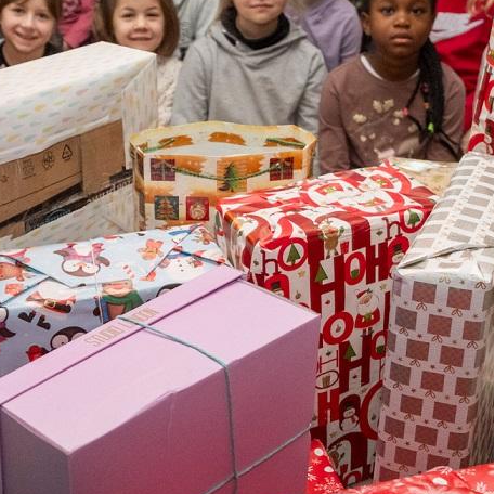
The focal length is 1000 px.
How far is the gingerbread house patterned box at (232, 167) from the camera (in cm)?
198.6
